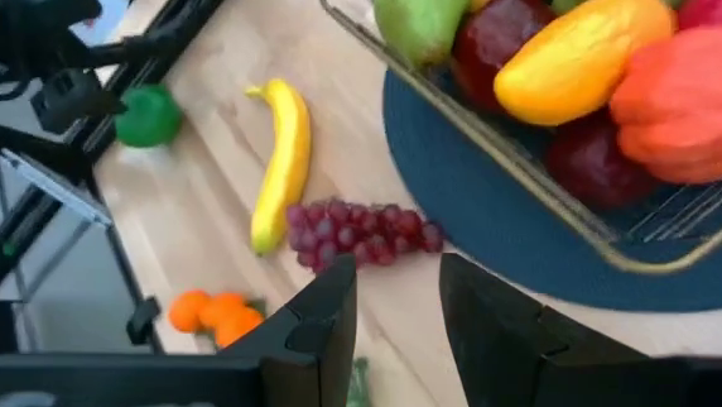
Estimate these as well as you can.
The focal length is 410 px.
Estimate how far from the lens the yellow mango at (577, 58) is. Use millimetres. Its depth is about 217 millimetres.
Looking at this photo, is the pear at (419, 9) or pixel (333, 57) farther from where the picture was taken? Pixel (333, 57) lies farther out.
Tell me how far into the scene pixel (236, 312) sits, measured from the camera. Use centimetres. Roughly 37.5 centimetres from the viewpoint.
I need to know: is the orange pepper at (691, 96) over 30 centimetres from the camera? no
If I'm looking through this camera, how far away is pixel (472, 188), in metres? Approximately 0.338 metres.
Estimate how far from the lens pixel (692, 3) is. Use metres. Pixel (692, 3) sits about 0.239 metres away.
